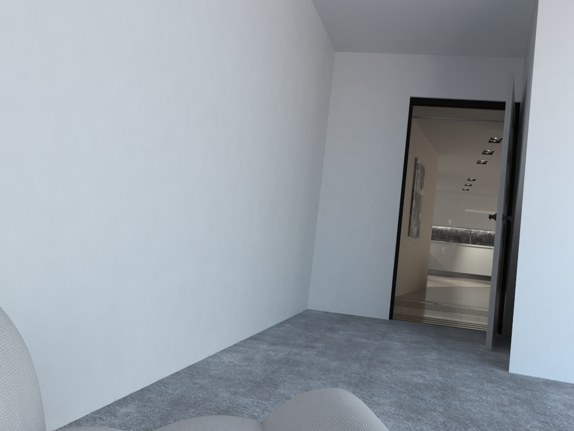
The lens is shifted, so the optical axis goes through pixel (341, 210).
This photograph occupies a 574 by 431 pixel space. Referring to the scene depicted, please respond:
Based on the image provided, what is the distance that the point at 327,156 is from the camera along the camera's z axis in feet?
15.6

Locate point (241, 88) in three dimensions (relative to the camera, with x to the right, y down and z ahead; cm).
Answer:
(-54, -65, 265)

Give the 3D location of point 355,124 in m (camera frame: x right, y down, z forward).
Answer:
(0.13, -0.83, 4.72)

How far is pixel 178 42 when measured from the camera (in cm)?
199

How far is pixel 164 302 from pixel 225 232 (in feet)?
2.06

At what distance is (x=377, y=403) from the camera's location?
2.08 meters

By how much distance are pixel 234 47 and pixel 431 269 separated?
12759mm

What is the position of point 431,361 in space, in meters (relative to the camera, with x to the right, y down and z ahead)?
(0.55, 0.91, 2.99)

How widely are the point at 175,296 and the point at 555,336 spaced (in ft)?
6.94

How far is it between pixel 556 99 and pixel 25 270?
2.83 meters

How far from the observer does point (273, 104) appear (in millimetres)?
3185

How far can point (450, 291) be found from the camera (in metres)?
8.73

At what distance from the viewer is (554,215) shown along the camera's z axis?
291cm

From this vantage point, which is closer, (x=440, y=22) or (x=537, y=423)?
(x=537, y=423)

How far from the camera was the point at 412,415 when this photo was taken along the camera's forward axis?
6.46ft

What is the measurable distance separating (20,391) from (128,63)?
4.23ft

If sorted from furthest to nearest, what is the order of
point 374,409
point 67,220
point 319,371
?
point 319,371, point 374,409, point 67,220

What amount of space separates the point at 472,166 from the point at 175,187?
29.2 feet

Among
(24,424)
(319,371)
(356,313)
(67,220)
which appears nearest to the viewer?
(24,424)

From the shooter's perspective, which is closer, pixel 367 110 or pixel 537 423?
pixel 537 423

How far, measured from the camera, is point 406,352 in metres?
3.17

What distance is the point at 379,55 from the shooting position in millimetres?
4741

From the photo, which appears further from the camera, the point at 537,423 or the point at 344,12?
the point at 344,12
